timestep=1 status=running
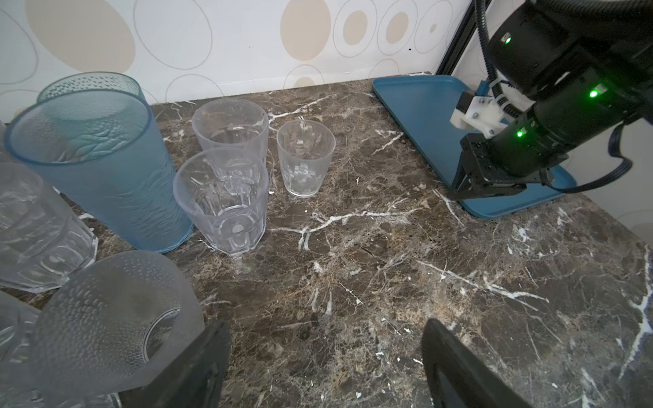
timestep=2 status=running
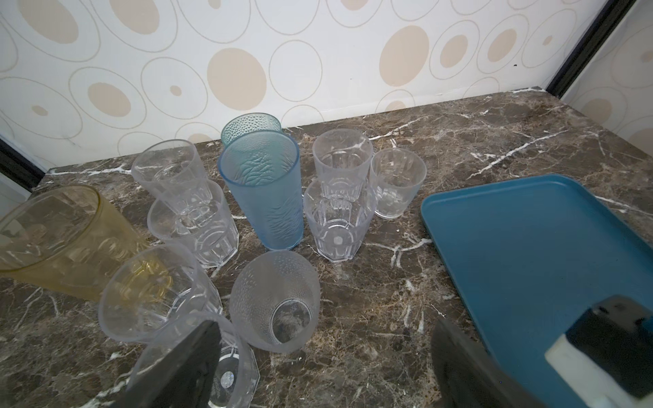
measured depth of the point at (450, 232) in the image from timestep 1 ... 33 centimeters
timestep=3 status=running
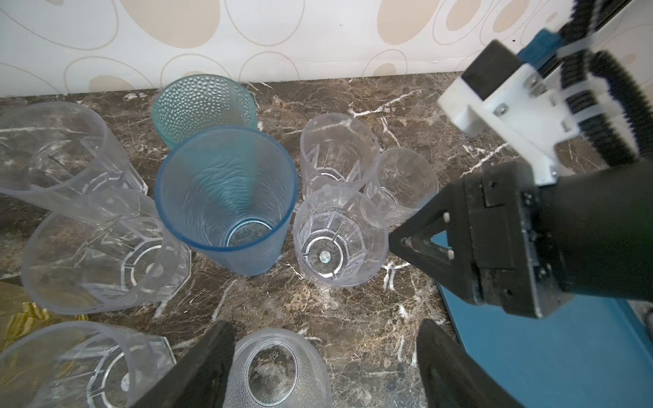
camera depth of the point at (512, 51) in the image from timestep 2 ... 51 centimeters
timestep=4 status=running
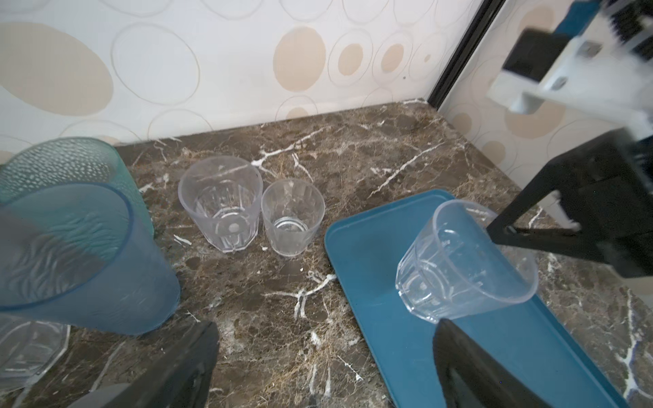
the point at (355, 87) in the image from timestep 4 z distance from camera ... 52 centimeters
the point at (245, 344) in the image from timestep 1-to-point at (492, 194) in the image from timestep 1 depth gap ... 6 centimeters
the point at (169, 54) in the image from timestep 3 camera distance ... 32 centimeters
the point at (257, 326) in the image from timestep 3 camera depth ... 23 centimeters
